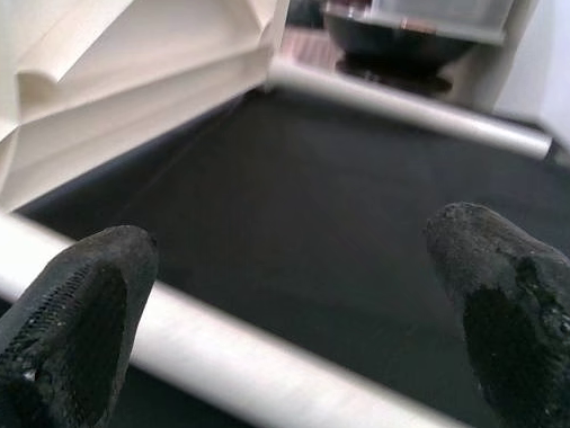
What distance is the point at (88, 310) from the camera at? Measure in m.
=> The camera is separated from the point at (88, 310) by 0.067 m.
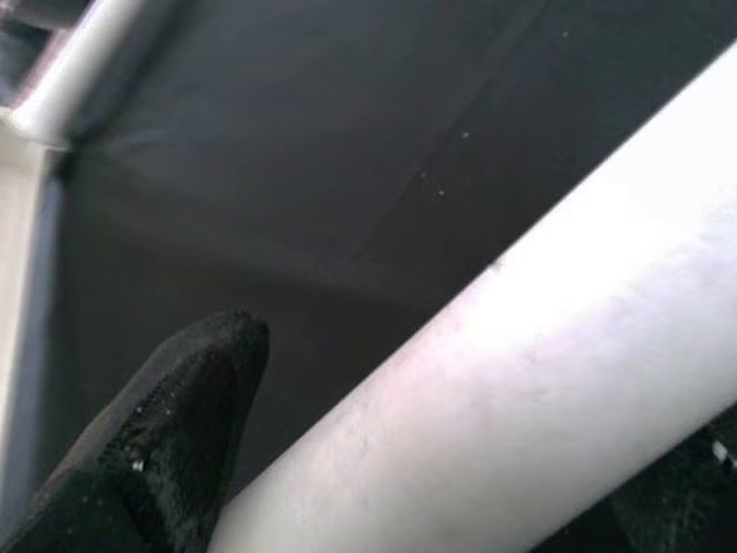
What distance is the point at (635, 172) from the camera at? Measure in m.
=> The camera is separated from the point at (635, 172) by 0.061 m.
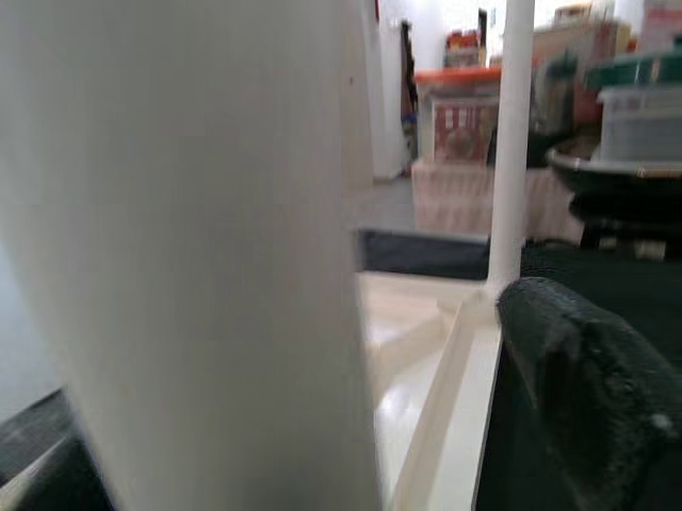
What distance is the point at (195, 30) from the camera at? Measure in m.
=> The camera is separated from the point at (195, 30) by 0.056 m.
